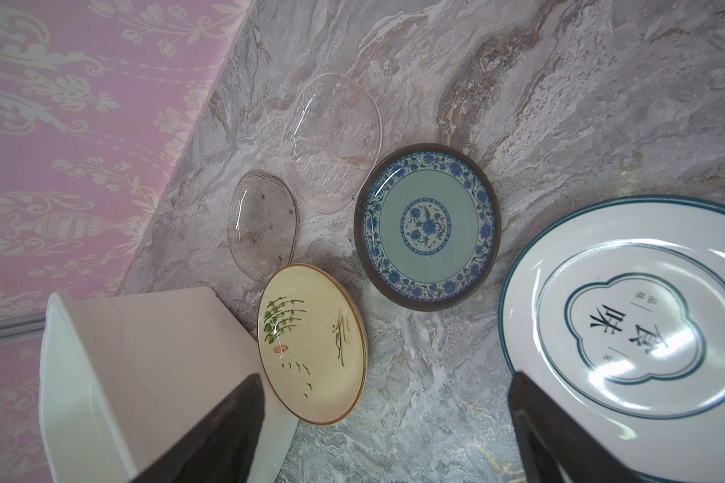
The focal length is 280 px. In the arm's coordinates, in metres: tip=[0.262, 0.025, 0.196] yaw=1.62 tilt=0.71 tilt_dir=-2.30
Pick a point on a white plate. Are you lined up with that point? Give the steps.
White plate: pixel (637, 303)
Spot straight below the gripper: (488, 290)
Offset right in the picture ≈ 0.104 m
Offset up in the picture ≈ 0.002 m
Picture right, in the arm's axes = (cos(yaw), sin(yaw)) = (cos(1.62), sin(1.62)) = (-0.049, 0.999)
Picture up, in the arm's axes = (-sin(yaw), cos(yaw)) = (-0.999, -0.049)
Move = offset right * picture right + offset up * picture up = 0.104 * (-0.049, 0.999) + 0.002 * (-0.999, -0.049) = (-0.007, 0.104) m
New position = tip + move = (0.262, 0.025) + (-0.007, 0.104) = (0.255, 0.129) m
Distance to move = sqrt((-0.007)^2 + 0.104^2) = 0.104 m
Lined up (within 0.02 m)? 0.104 >= 0.02, so no
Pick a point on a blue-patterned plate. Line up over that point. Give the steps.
Blue-patterned plate: pixel (427, 209)
Spot straight below the gripper: (488, 290)
Offset right in the picture ≈ -0.056 m
Offset up in the picture ≈ 0.073 m
Picture right, in the arm's axes = (cos(yaw), sin(yaw)) = (cos(1.62), sin(1.62)) = (-0.049, 0.999)
Picture up, in the arm's axes = (-sin(yaw), cos(yaw)) = (-0.999, -0.049)
Move = offset right * picture right + offset up * picture up = -0.056 * (-0.049, 0.999) + 0.073 * (-0.999, -0.049) = (-0.070, -0.060) m
New position = tip + move = (0.262, 0.025) + (-0.070, -0.060) = (0.192, -0.035) m
Distance to move = sqrt((-0.070)^2 + (-0.060)^2) = 0.092 m
Lined up before the move (within 0.02 m)? 0.092 >= 0.02, so no
